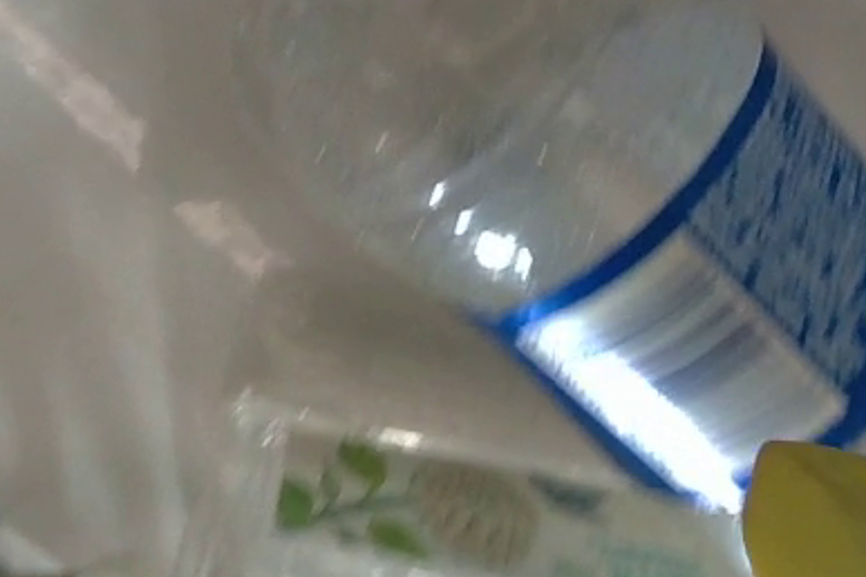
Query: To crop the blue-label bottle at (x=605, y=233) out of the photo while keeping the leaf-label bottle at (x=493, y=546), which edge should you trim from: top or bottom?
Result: top
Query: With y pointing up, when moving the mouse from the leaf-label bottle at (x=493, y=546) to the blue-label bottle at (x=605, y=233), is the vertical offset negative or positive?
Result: positive
